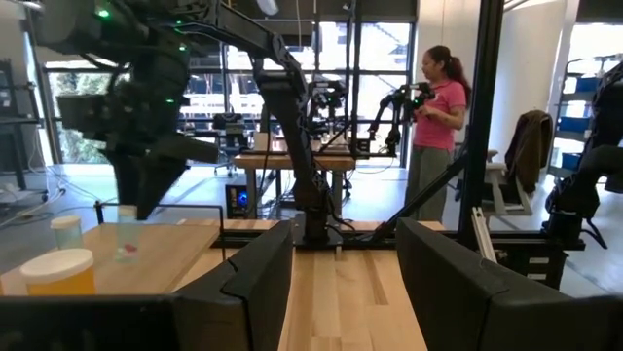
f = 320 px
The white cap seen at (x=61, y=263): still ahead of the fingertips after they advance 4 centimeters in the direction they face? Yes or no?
yes
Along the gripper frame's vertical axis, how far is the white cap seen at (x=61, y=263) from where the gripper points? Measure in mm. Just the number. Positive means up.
-91
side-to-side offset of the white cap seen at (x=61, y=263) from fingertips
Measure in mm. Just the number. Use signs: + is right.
-209
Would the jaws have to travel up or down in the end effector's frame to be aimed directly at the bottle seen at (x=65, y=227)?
down
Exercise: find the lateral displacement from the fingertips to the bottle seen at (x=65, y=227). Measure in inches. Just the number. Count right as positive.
-11.4
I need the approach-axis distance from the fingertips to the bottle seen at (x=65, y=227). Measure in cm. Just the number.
21.0
